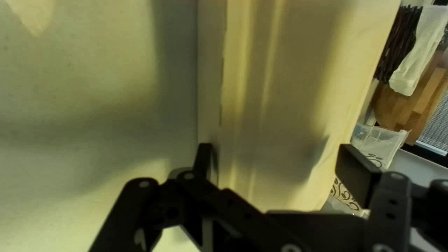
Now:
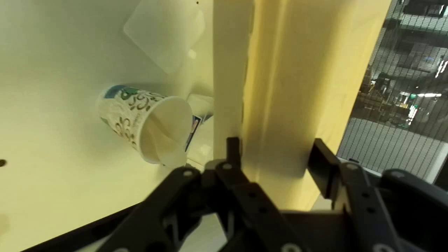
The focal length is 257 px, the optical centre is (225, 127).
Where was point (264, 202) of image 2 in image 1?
on the gripper
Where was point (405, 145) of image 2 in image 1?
out of view
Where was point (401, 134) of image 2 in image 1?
out of view
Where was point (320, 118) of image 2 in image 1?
moved
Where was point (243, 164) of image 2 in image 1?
moved
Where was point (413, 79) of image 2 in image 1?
out of view
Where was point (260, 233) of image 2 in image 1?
on the gripper
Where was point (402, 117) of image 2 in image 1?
out of view
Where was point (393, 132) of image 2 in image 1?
out of view
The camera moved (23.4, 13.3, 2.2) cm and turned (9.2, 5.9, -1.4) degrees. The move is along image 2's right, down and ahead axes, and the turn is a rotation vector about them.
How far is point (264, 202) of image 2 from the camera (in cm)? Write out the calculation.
In image 1: it moves with the camera, so can't triangulate
Depth by eye: about 9.2 cm
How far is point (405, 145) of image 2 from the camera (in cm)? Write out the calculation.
In image 1: out of view, so can't triangulate
Depth by eye: about 109.4 cm
